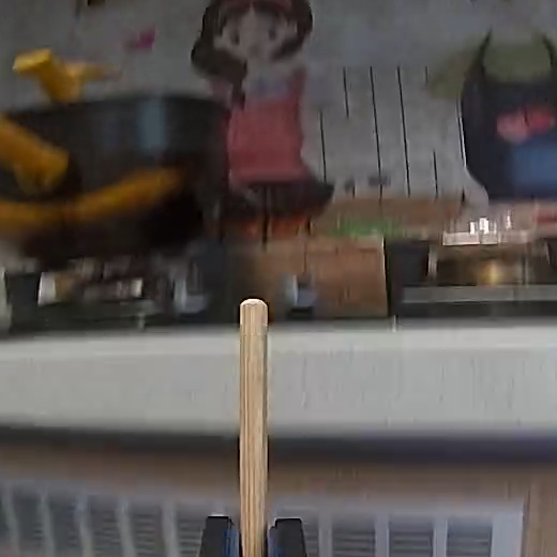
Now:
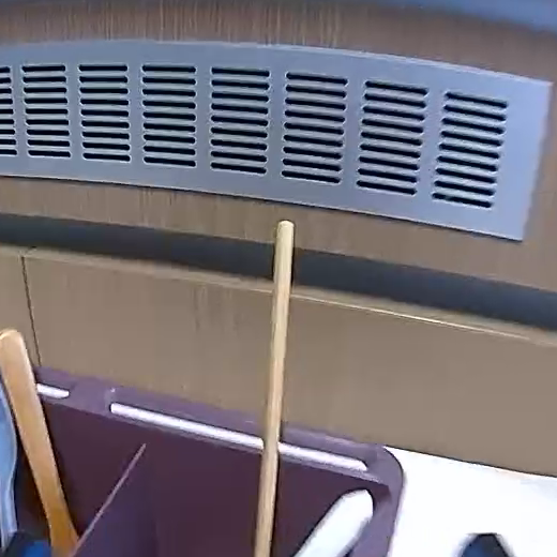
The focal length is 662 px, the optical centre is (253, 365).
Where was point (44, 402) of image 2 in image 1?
out of view
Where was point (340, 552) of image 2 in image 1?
out of view
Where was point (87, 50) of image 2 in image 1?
[179, 499]
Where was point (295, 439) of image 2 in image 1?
out of view
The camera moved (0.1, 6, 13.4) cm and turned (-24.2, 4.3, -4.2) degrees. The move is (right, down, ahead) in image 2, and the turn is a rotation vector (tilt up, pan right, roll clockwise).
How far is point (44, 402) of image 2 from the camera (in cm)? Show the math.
Same point in image 1: out of view, so can't triangulate
Depth ≈ 24.8 cm
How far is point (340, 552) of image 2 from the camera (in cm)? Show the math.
Same point in image 1: out of view, so can't triangulate
Depth ≈ 20.8 cm
